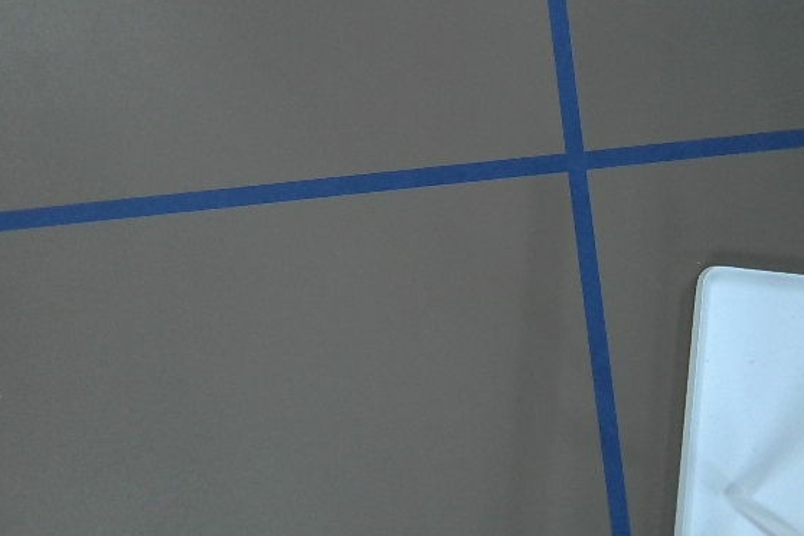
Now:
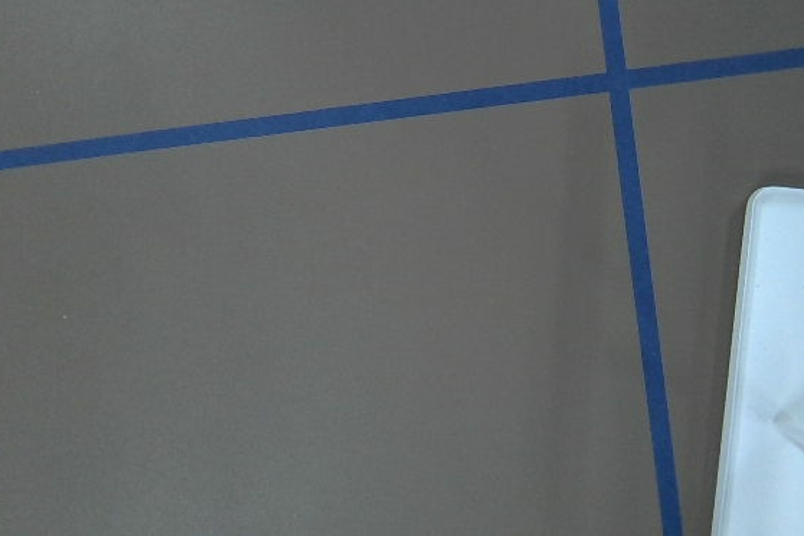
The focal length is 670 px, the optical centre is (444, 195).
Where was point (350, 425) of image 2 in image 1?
[306, 508]
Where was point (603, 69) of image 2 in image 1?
[562, 150]
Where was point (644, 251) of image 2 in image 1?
[602, 327]
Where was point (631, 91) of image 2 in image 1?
[589, 171]
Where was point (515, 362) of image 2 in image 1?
[475, 439]
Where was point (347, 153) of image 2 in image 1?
[310, 227]
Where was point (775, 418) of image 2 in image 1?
[726, 490]
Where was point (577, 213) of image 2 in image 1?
[537, 290]
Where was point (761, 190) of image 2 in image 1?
[710, 269]
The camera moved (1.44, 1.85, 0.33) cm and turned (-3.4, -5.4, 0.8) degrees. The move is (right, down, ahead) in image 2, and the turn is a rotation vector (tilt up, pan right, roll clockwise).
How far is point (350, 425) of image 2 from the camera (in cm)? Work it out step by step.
In image 1: (306, 508)
Lens distortion: small
Without the rotation = (306, 508) rotated by (3.4, 5.4, -0.8) degrees = (377, 458)
Parallax in y = 458 - 425 = 33 px
Pixels from centre = 458 - 195 = 263 px
Depth = (focal length · move down - pixels from centre · move ahead) / parallax = (670 · 1.85 - 263 · 0.33) / 33 = (1239.5 - 86.79) / 33 = 1152.71 / 33 = 34.9 cm
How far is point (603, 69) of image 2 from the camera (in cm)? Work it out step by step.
In image 1: (562, 150)
Lens distortion: small
Without the rotation = (562, 150) rotated by (3.4, 5.4, -0.8) degrees = (628, 106)
Parallax in y = 106 - 69 = 37 px
Pixels from centre = 106 - 195 = -89 px
Depth = (focal length · move down - pixels from centre · move ahead) / parallax = (670 · 1.85 - (-89) · 0.33) / 37 = (1239.5 - (-29.37)) / 37 = 1268.87 / 37 = 34.3 cm
